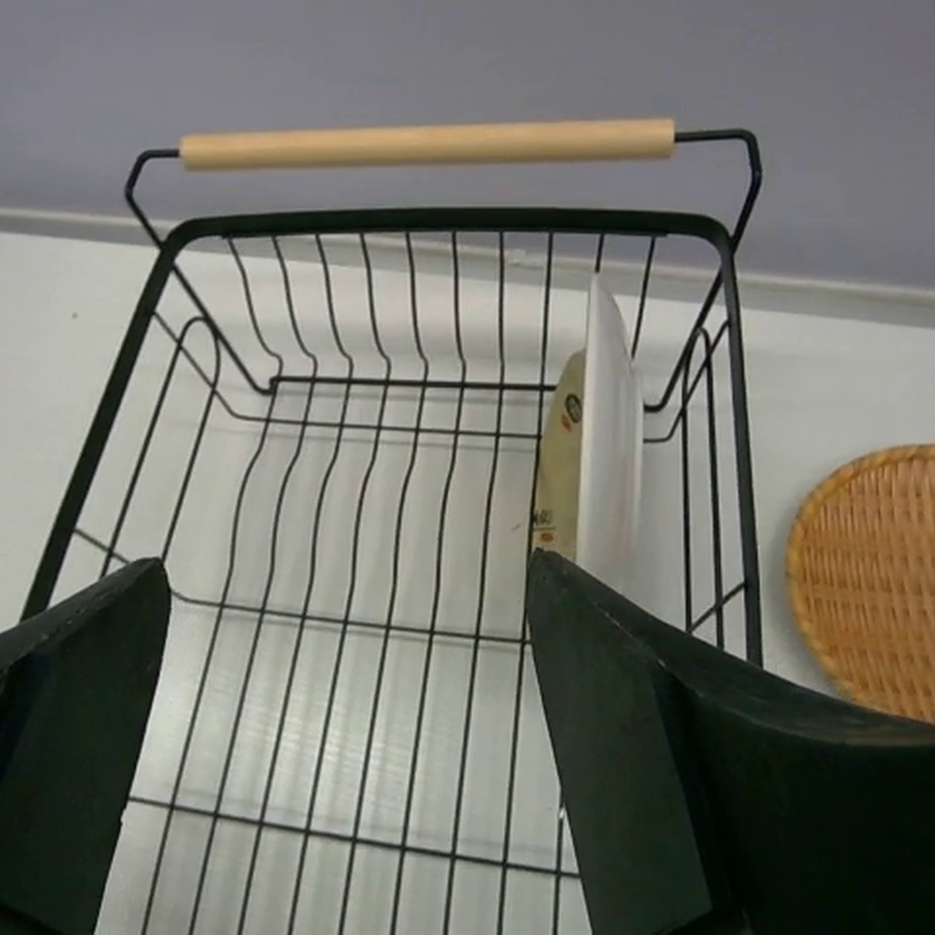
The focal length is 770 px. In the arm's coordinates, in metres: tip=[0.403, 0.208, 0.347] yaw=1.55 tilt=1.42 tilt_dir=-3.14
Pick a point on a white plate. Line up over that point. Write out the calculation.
White plate: at (610, 448)
Going straight down, the gripper lands at: (476, 805)
Gap right in the image ≈ 0.075 m
Gap up in the image ≈ 0.102 m
Image right, in the arm's axes = (cos(yaw), sin(yaw)) = (cos(1.55), sin(1.55)) = (0.021, 1.000)
Image up, in the arm's axes = (-sin(yaw), cos(yaw)) = (-1.000, 0.021)
Move = gap right * image right + gap up * image up = 0.075 * (0.021, 1.000) + 0.102 * (-1.000, 0.021) = (-0.100, 0.077) m
New position = tip + move = (0.403, 0.208) + (-0.100, 0.077) = (0.303, 0.285) m
Length of the move = sqrt((-0.100)^2 + 0.077^2) = 0.126 m
Lined up already (within 0.02 m)? 0.126 >= 0.02, so no
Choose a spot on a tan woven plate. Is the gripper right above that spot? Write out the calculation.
Tan woven plate: at (897, 565)
Going straight down, the gripper lands at: (476, 805)
Gap right in the image ≈ 0.242 m
Gap up in the image ≈ 0.110 m
Image right, in the arm's axes = (cos(yaw), sin(yaw)) = (cos(1.55), sin(1.55)) = (0.021, 1.000)
Image up, in the arm's axes = (-sin(yaw), cos(yaw)) = (-1.000, 0.021)
Move = gap right * image right + gap up * image up = 0.242 * (0.021, 1.000) + 0.110 * (-1.000, 0.021) = (-0.105, 0.244) m
New position = tip + move = (0.403, 0.208) + (-0.105, 0.244) = (0.298, 0.452) m
Length of the move = sqrt((-0.105)^2 + 0.244^2) = 0.266 m
Lined up (within 0.02 m)? 0.266 >= 0.02, so no
